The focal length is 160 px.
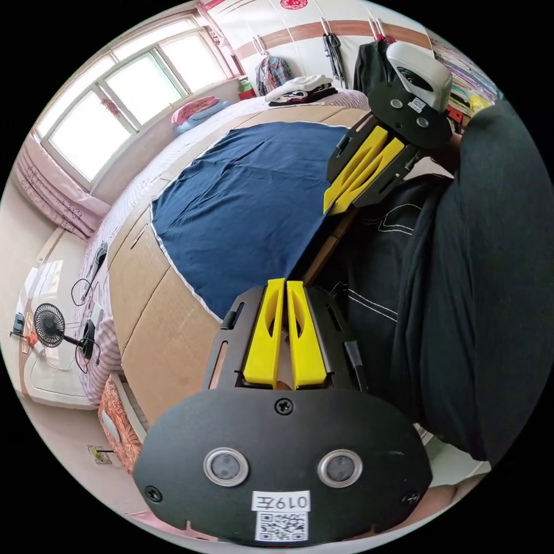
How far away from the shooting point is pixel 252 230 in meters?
0.341

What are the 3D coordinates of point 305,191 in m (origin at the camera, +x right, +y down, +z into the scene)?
(0.060, -0.205, 0.336)

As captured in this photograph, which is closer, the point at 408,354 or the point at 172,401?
the point at 408,354

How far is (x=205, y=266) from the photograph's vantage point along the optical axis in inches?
13.38

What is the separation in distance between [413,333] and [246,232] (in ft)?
1.136

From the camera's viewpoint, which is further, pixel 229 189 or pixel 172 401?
pixel 229 189

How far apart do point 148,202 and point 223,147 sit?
539 millimetres

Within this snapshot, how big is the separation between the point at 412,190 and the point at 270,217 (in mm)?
306

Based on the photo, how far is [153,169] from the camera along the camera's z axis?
1.265 m

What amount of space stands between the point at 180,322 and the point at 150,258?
0.311 meters

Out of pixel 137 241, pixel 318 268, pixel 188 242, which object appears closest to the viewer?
pixel 318 268

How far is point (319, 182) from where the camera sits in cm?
33.2

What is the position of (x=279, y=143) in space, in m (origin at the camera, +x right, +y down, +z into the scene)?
(0.001, -0.490, 0.460)

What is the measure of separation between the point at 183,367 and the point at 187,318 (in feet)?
0.352

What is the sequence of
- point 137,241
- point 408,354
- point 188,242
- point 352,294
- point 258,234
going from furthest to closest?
point 137,241
point 188,242
point 258,234
point 352,294
point 408,354

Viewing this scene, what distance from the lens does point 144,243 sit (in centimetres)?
51.8

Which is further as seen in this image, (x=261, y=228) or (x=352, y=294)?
(x=261, y=228)

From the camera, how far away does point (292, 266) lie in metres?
0.283

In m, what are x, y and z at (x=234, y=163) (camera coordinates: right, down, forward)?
(-0.160, -0.415, 0.472)

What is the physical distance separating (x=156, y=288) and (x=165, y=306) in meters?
0.080

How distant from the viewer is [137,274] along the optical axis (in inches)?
17.80

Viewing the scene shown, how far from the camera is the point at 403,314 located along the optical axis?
15.8cm

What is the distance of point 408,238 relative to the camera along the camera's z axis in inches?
7.34
